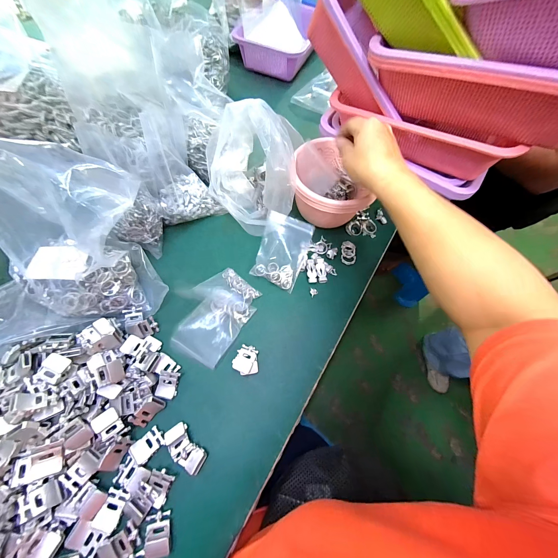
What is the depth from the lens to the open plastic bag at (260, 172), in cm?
38.8
